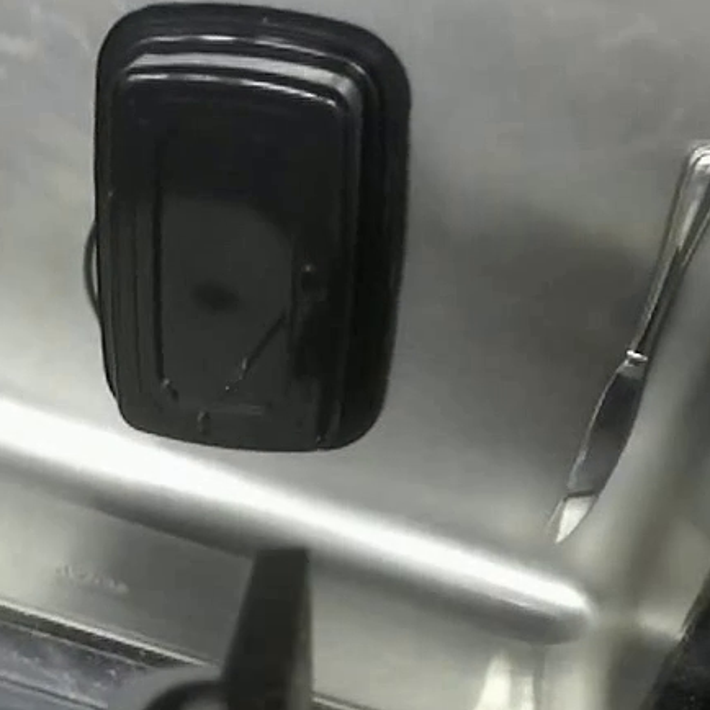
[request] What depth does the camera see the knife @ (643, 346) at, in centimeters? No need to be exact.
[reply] It's roughly 60 cm from the lens.
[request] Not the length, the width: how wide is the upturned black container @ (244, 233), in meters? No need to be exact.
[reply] Around 0.15 m, I'd say.
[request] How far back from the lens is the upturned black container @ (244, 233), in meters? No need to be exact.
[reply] The camera is 0.57 m from the upturned black container @ (244, 233).
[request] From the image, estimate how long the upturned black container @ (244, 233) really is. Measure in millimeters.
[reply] Roughly 219 mm.
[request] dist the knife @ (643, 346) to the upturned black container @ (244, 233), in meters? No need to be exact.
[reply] I'd say 0.21 m.
